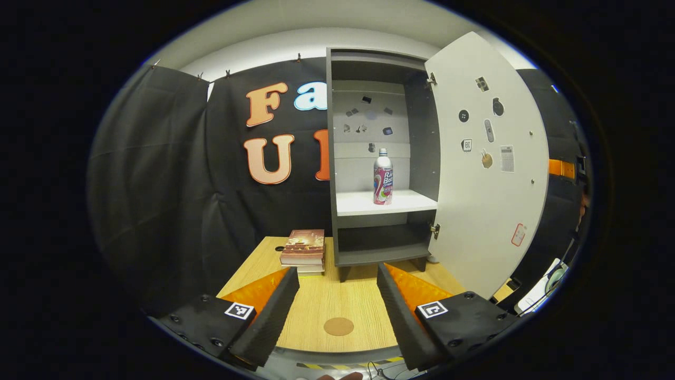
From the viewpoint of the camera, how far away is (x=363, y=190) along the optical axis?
2.578 ft

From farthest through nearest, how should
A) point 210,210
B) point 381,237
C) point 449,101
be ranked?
point 210,210
point 381,237
point 449,101

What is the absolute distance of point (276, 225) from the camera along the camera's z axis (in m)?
1.013

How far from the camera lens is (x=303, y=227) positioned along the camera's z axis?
1.010 metres

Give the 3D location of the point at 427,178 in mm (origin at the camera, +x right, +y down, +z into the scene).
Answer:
(343, -64, 612)

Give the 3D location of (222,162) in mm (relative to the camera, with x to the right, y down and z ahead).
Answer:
(-738, -215, 870)

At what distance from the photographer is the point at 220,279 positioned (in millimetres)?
763

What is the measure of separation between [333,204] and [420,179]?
42.2 centimetres

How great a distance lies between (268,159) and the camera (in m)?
0.908

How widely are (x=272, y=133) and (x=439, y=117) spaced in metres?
0.847

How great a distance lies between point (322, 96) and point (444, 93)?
70.7cm

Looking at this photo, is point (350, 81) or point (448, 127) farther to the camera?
point (350, 81)

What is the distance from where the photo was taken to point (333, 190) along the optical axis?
0.471m

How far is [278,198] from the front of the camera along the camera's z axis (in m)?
0.964

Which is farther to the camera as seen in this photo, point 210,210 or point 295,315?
point 210,210

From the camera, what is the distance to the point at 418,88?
1.724ft

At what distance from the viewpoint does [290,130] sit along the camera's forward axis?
2.878 ft

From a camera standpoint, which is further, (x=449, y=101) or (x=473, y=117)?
(x=449, y=101)

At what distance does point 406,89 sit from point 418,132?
0.914ft

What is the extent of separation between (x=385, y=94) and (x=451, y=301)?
0.882 meters

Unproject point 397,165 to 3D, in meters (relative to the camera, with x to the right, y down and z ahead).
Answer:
(0.266, -0.146, 0.759)

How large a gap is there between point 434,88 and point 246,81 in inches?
43.68

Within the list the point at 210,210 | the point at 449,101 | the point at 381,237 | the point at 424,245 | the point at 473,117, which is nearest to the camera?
the point at 473,117
